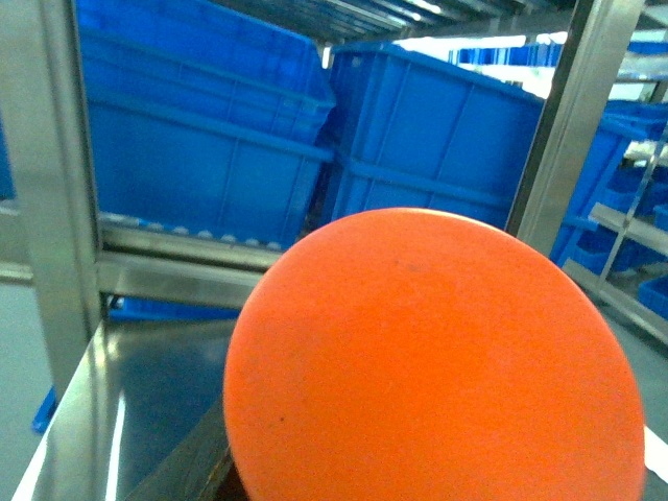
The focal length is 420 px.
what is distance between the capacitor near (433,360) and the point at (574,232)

80.6 cm.

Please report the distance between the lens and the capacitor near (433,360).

6.3 cm.

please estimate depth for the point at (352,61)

62.9 cm.

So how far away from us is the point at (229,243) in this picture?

61.4 cm.

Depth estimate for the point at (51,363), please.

52.8 cm.

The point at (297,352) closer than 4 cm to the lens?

No.

